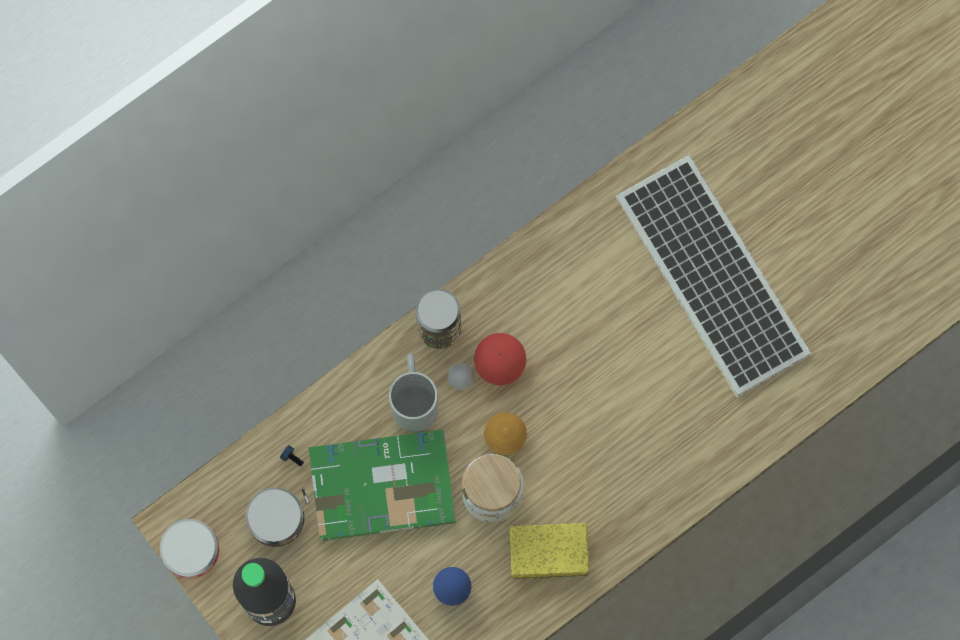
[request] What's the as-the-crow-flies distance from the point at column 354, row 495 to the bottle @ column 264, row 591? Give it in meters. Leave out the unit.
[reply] 0.29
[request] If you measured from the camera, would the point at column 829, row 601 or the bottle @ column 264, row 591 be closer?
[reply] bottle @ column 264, row 591
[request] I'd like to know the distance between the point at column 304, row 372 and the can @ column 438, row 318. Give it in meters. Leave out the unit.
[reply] 0.87
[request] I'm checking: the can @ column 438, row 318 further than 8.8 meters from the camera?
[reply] No
